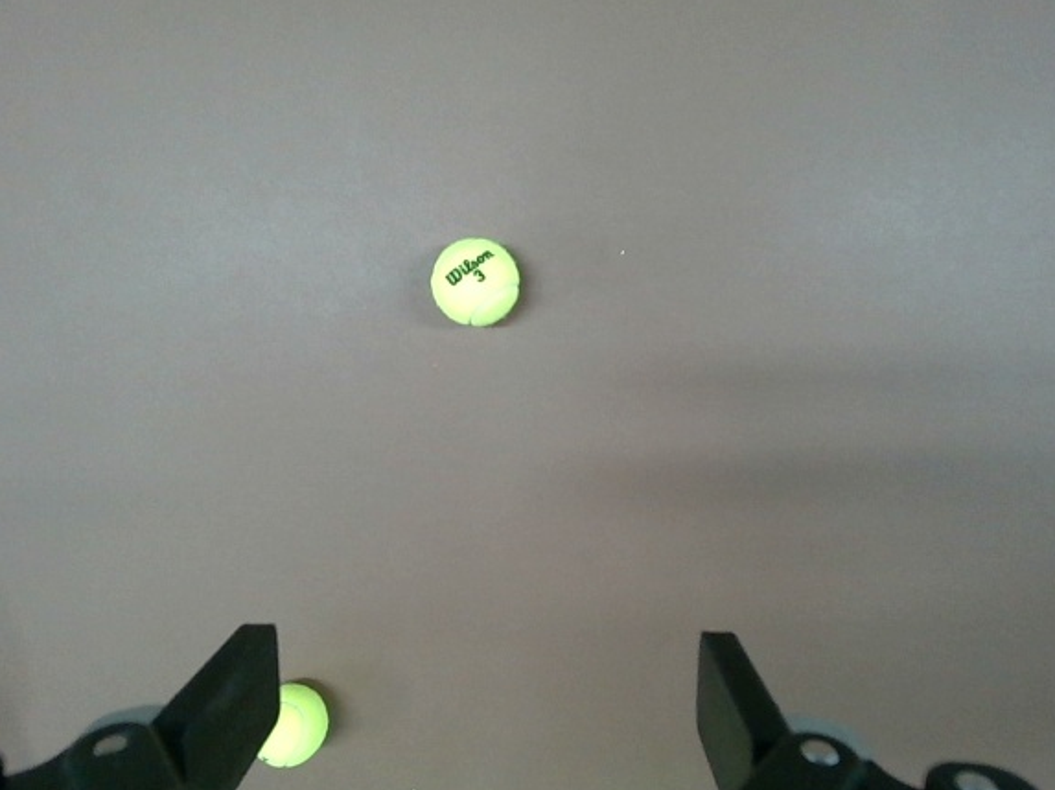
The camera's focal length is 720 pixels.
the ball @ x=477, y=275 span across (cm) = 6.7
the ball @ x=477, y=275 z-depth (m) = 0.538
